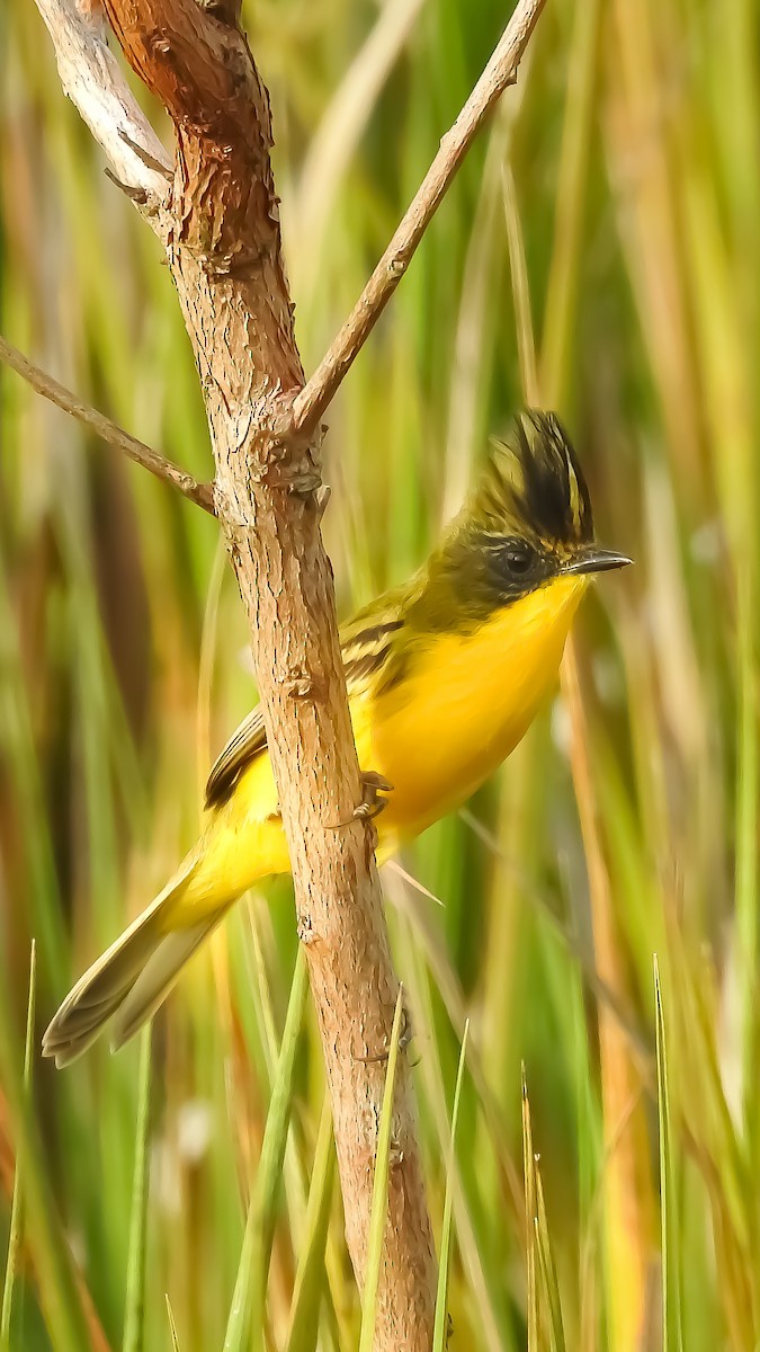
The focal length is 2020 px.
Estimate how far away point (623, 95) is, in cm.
34.3
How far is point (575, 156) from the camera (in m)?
0.323
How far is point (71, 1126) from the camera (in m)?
0.328
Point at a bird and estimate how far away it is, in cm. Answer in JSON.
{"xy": [399, 705], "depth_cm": 27.4}
